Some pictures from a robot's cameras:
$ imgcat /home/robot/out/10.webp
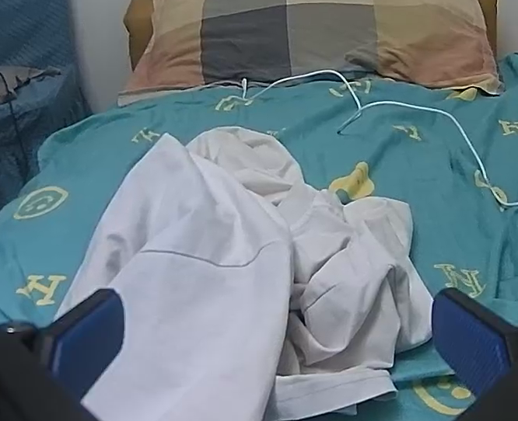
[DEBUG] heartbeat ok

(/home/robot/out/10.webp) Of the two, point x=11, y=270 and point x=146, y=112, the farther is point x=146, y=112.
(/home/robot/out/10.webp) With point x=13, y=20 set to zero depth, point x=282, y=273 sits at -38.7 inches.
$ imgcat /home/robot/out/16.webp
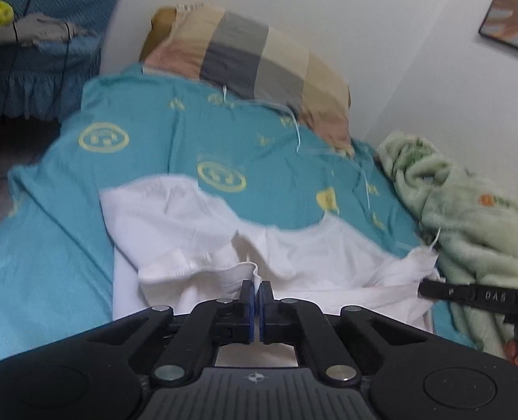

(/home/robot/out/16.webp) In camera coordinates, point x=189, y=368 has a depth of 2.3 inches.
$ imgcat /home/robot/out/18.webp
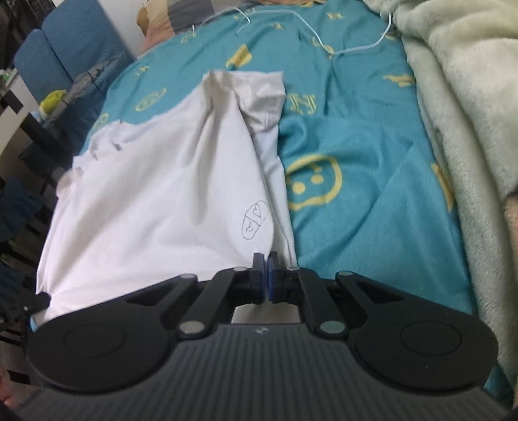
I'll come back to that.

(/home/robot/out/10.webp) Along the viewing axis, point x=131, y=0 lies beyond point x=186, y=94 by 10.4 inches.
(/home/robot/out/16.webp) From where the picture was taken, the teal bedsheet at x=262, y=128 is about 25.9 inches away.
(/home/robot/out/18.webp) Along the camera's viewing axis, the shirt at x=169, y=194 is 8.7 inches out.
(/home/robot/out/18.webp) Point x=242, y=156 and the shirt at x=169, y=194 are 3.2 inches apart.
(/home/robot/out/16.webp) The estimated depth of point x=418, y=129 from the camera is 45.1 inches.
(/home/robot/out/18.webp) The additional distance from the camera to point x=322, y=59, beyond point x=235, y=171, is 5.4 inches.
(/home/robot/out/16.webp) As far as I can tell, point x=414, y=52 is 45.9 inches from the camera.
